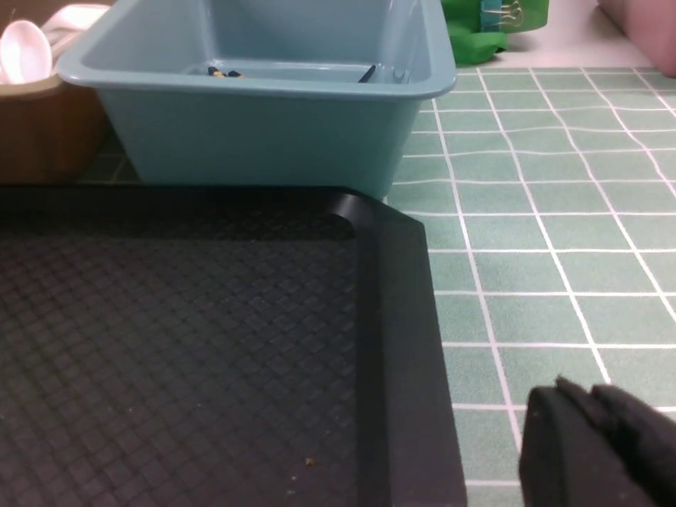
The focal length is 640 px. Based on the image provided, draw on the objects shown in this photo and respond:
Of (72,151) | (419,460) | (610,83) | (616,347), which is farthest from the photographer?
(610,83)

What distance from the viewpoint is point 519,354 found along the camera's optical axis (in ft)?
1.035

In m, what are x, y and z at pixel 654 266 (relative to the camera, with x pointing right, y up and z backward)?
(0.182, -0.008, -0.369)

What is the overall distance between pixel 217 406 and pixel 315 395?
44mm

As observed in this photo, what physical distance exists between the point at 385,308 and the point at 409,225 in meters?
0.070

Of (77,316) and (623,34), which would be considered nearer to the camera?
(77,316)

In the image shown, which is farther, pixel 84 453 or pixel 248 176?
pixel 248 176

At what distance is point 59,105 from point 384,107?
193 millimetres

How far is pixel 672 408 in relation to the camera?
0.288 m

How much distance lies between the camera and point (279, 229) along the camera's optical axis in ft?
1.294

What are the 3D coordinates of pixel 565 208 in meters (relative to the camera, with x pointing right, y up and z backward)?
(0.148, 0.030, -0.417)

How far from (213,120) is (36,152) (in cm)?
12.0

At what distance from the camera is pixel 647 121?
1.678ft

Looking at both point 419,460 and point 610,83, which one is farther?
point 610,83

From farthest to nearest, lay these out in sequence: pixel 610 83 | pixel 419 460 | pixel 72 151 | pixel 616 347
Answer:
pixel 610 83, pixel 72 151, pixel 616 347, pixel 419 460

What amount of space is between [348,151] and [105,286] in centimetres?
15.9

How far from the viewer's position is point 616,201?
1.384 ft

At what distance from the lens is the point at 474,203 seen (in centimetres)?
42.3

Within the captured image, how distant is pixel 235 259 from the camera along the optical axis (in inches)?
14.63

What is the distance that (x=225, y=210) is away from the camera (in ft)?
1.338

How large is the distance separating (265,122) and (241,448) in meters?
0.187

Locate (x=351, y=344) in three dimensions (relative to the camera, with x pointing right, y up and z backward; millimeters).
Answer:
(6, -45, -315)

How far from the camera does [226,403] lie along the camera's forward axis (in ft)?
0.939
